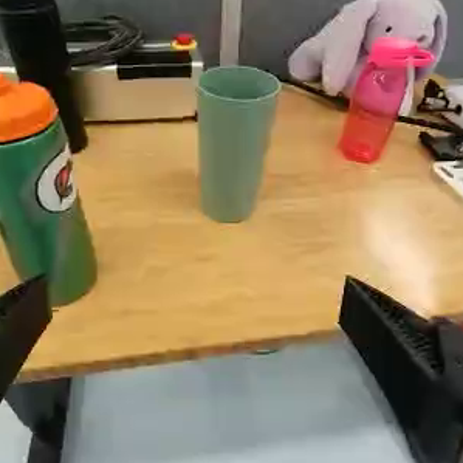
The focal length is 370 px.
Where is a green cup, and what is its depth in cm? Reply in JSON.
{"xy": [239, 143], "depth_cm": 38.8}
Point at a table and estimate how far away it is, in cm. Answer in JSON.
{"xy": [307, 265], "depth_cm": 41.7}
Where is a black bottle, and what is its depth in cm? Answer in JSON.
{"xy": [36, 47], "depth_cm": 48.1}
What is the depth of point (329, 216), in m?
0.482
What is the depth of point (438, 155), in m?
0.576
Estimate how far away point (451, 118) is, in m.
0.649
